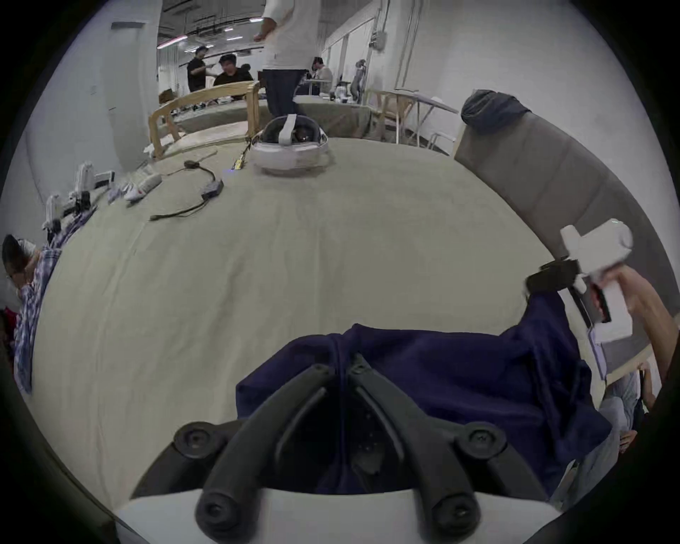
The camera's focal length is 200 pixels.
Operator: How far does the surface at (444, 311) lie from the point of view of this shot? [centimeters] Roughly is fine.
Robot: 25
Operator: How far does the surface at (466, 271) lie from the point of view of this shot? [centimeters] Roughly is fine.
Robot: 30
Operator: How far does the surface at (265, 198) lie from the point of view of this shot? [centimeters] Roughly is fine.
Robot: 35
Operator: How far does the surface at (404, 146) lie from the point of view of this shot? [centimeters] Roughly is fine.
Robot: 73
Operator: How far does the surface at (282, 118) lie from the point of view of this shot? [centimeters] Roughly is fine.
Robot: 46
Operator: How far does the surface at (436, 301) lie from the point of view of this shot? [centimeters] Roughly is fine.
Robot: 25
